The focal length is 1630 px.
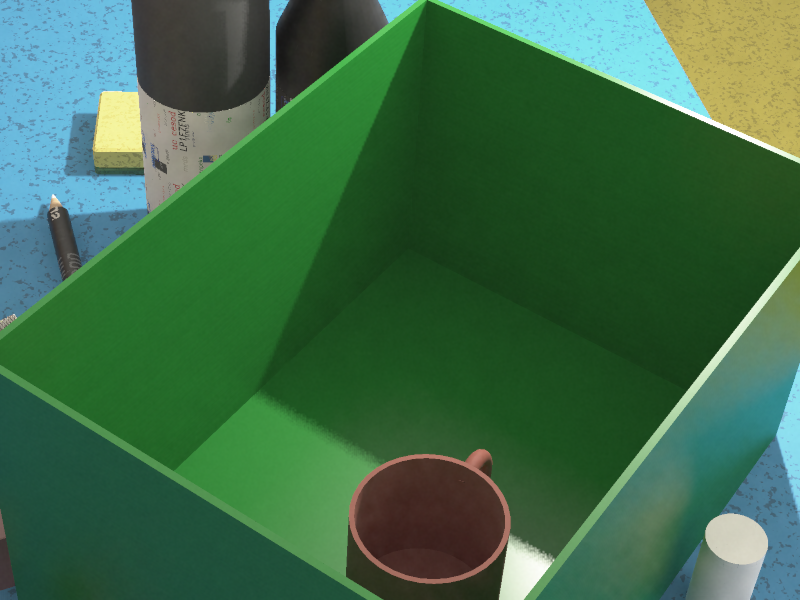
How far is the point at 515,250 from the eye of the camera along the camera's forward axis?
44.42 inches

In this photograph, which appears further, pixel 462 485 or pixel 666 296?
pixel 666 296

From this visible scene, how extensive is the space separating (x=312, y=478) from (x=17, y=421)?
0.265 meters

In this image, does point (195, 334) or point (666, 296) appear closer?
point (195, 334)

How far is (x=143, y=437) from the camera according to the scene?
98.3 cm

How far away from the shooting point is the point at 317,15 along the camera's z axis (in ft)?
3.391

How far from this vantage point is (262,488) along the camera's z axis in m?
1.030

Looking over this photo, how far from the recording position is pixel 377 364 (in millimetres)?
1111

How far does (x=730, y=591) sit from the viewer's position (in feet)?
3.110

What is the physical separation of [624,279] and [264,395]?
25.1 centimetres

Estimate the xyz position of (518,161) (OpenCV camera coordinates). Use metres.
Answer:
(0.078, -0.091, 1.077)

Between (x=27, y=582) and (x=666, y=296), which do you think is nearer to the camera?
(x=27, y=582)

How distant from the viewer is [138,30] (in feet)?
3.390

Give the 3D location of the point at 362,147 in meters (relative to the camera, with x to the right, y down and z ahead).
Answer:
(-0.024, -0.099, 1.058)

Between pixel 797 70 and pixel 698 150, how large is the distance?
2084 mm

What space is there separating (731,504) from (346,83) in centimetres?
36.2

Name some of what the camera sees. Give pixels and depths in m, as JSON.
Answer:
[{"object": "marker", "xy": [63, 239], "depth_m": 1.164}, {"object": "cylinder", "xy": [728, 559], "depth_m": 0.931}]

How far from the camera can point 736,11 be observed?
3091 millimetres
